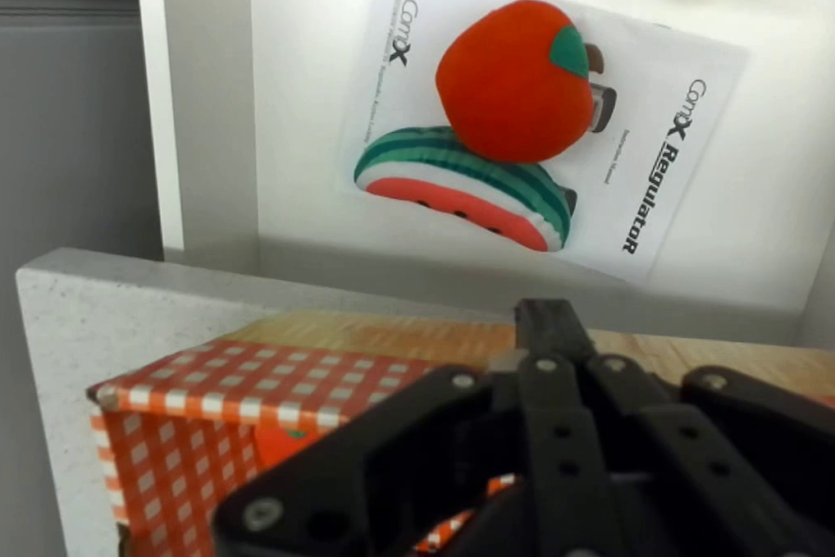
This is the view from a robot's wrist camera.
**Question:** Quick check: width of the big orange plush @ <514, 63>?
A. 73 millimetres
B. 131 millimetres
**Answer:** A

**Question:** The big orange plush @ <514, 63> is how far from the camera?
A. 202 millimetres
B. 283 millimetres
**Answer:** B

